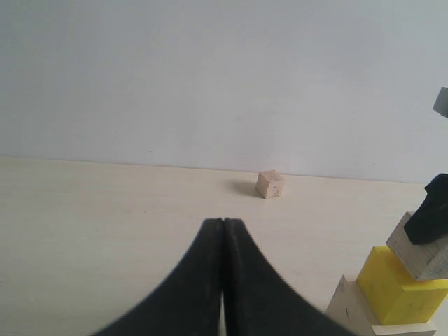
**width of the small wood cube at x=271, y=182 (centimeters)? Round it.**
approx. 6 cm

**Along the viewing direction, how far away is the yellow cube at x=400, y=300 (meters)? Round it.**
approx. 0.36 m

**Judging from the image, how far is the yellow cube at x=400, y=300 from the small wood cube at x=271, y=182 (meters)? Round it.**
approx. 0.34 m

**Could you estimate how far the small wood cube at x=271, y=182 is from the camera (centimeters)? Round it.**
approx. 67 cm

